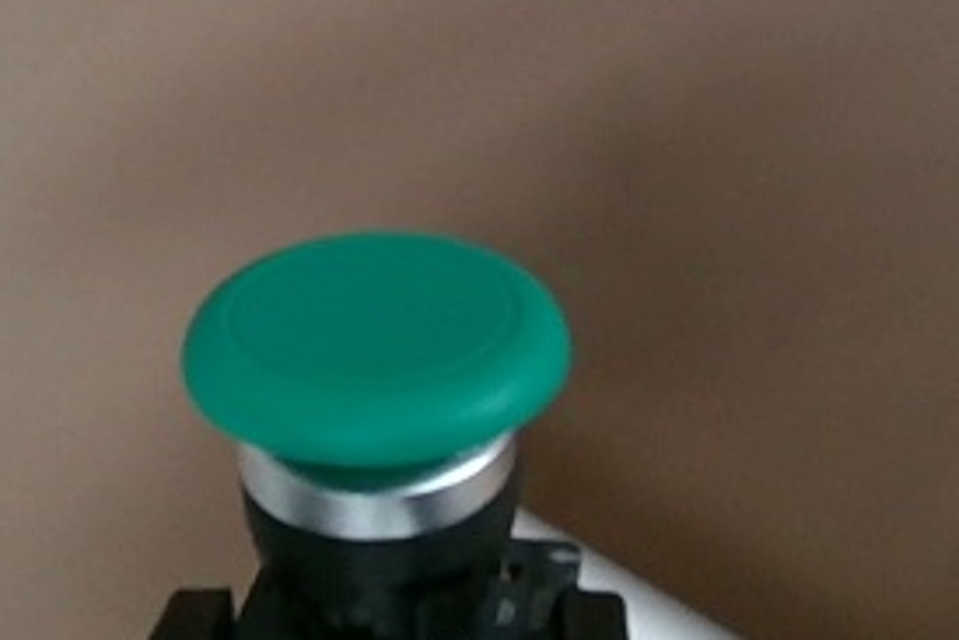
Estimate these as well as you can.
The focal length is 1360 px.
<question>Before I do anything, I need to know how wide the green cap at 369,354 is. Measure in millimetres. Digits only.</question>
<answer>36</answer>
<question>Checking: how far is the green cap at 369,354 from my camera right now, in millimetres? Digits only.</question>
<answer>130</answer>
